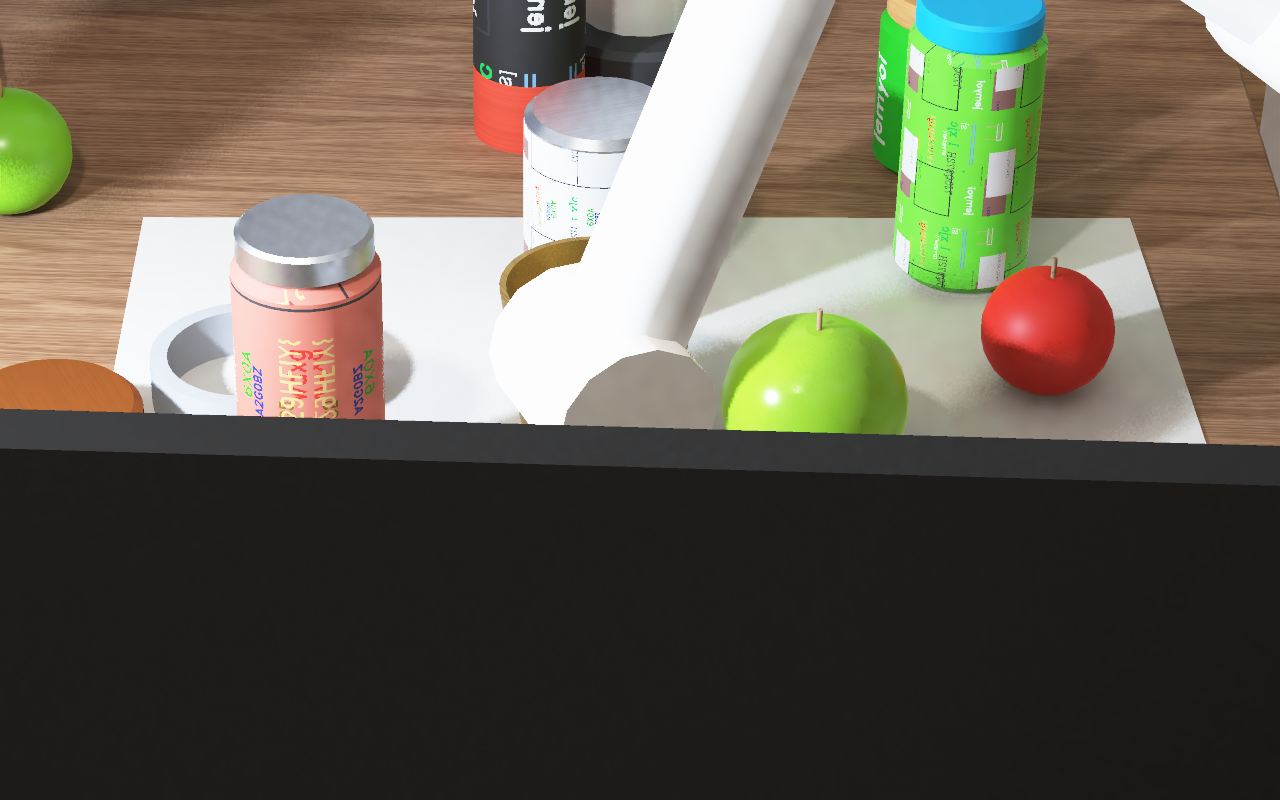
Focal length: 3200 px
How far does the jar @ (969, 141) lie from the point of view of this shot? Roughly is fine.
1.5 metres.
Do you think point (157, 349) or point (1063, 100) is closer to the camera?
Point (157, 349).
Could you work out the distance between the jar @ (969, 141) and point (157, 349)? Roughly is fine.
0.4 metres.
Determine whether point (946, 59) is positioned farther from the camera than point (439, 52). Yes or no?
No.
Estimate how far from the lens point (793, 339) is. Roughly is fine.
1.4 metres.
